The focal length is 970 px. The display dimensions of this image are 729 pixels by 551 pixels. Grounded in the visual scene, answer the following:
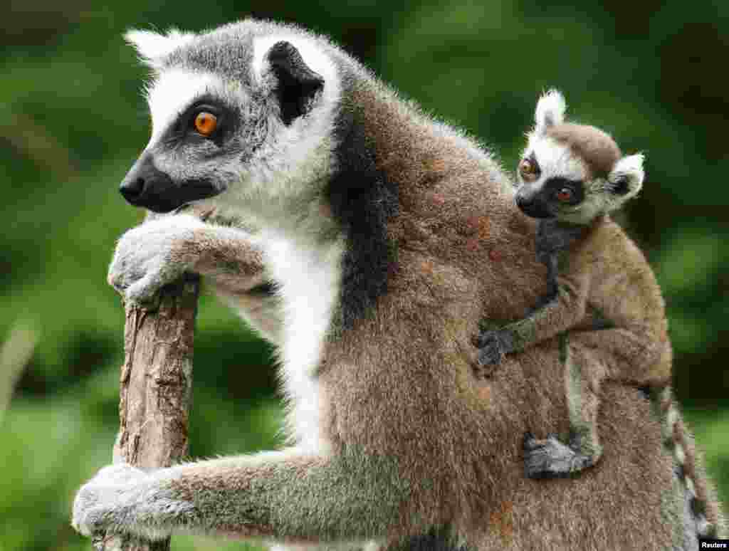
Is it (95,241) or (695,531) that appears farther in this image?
(95,241)

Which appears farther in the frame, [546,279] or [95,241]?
[95,241]

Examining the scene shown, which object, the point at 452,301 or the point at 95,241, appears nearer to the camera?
the point at 452,301

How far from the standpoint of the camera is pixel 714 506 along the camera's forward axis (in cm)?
466

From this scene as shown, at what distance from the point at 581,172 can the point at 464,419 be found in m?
1.21

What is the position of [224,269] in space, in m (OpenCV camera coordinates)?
(-0.70, -0.03, 4.87)

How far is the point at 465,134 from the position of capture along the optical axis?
17.4 feet

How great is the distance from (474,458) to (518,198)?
1137mm

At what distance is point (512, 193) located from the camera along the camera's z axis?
4.59 metres

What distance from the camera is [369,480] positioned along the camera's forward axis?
400cm

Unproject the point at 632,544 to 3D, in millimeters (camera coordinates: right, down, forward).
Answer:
(1160, 1166, 4199)

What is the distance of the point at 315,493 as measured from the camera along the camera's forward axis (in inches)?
158

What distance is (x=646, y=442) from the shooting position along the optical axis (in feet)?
14.0

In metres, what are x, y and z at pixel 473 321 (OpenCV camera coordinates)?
(0.47, 0.20, 4.14)

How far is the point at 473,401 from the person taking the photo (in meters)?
4.08

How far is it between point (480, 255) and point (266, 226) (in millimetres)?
986

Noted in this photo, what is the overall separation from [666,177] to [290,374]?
15.3ft

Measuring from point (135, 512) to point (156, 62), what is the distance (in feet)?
6.74

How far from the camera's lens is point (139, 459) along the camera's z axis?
4.06 m

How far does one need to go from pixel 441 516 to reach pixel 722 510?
2.00 metres

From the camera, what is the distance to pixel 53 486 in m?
5.94
